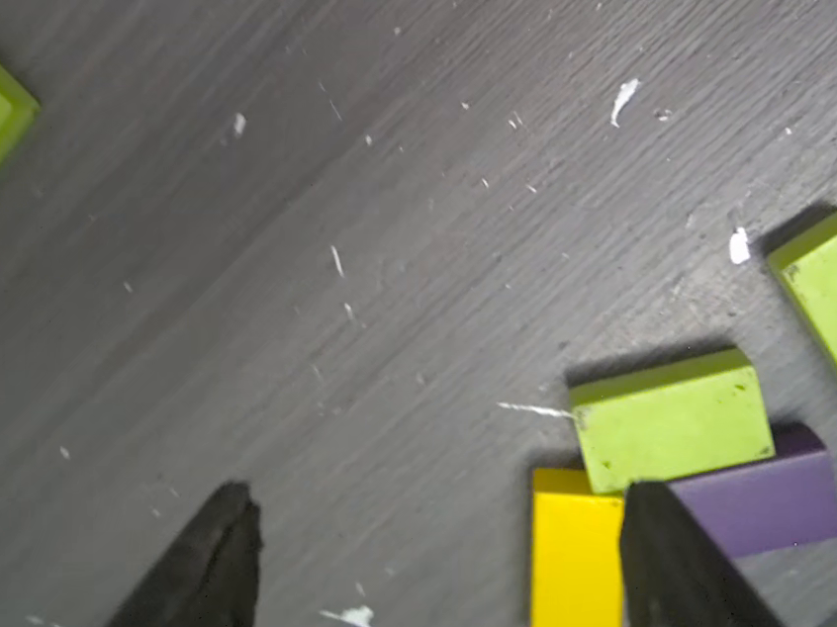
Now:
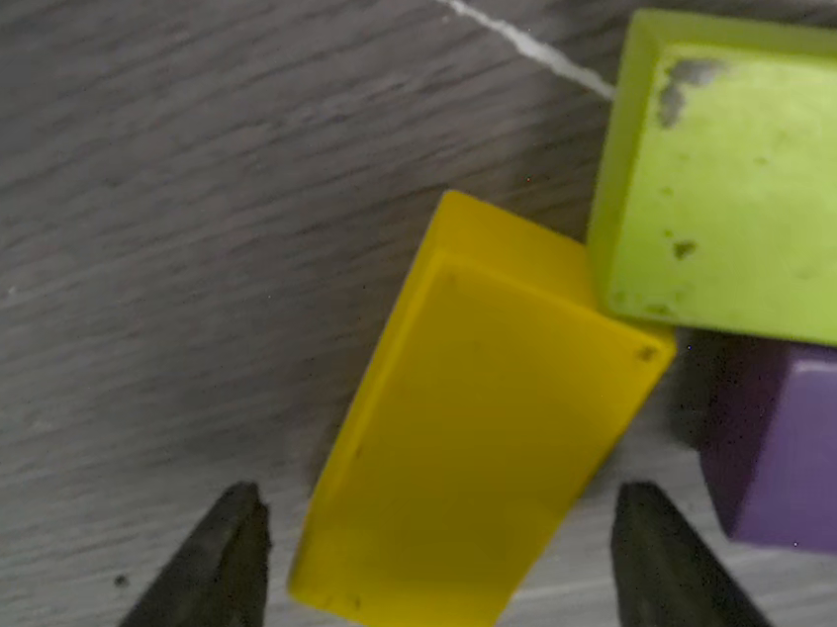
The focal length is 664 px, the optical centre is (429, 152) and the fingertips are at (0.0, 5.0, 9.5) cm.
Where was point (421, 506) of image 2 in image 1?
[569, 599]
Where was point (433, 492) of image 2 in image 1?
[571, 590]
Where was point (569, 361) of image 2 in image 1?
[593, 520]
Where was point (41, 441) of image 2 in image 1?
out of view
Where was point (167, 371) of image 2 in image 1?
[455, 586]
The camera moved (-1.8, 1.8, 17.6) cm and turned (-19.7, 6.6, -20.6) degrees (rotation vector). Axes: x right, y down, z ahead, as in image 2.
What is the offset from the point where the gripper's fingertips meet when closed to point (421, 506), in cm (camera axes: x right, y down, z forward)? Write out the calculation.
Match in image 1: (569, 599)
Lens distortion: small, but non-square pixels can throw off triangulation
Depth ≈ 8.7 cm
Right of the camera ≈ -0.1 cm
Down from the camera ≈ 4.3 cm
From the fingertips = (right, down, depth) - fingertips = (-0.1, 4.3, 8.7) - (0.0, 5.0, 9.5) = (-0.1, -0.7, -0.8) cm
If I closed now, would that point be between the fingertips? maybe
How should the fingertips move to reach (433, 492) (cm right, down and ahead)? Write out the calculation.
Match in image 1: (571, 590)
Lens distortion: small, but non-square pixels can throw off triangulation
Depth ≈ 8.5 cm
Right of the camera ≈ 0.1 cm
Down from the camera ≈ 4.1 cm
From the fingertips = (right, down, depth) - fingertips = (0.1, 4.1, 8.5) - (0.0, 5.0, 9.5) = (0.1, -0.9, -1.0) cm
If I closed now, would that point be between the fingertips? maybe
